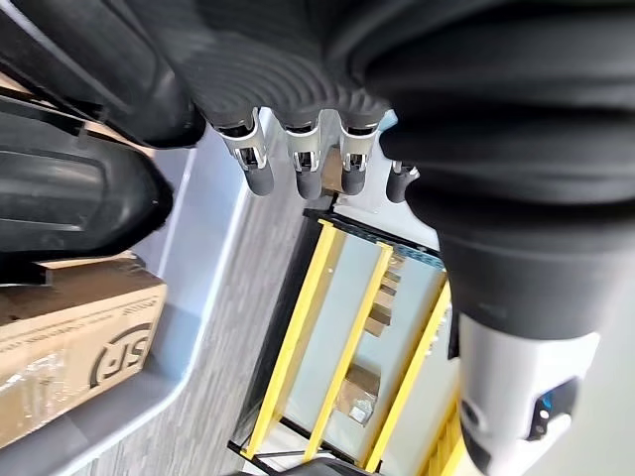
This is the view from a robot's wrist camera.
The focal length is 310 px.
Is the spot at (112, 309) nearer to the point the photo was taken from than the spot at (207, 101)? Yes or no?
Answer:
no
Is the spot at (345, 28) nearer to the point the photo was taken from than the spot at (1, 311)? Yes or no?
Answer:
yes
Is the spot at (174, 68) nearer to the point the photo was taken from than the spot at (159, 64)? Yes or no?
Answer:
yes
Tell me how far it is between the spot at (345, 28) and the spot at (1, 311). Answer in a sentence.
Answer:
My estimate is 34.9 centimetres.
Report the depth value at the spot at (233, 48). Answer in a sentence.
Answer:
It's roughly 7.3 centimetres from the lens.
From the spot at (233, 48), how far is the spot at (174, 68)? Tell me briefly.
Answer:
Approximately 2.2 centimetres.
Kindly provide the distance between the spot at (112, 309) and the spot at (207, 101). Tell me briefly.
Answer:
Close to 32.8 centimetres.
